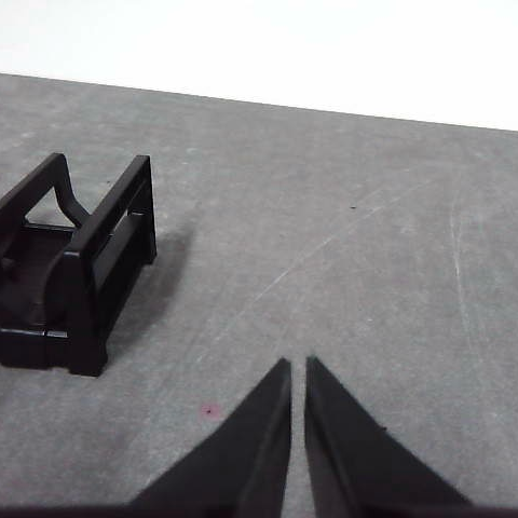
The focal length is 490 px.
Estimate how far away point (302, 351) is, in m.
0.293
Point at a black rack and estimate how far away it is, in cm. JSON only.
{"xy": [35, 307], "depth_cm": 25.9}
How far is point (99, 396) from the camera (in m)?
0.250
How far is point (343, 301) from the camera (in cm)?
33.7
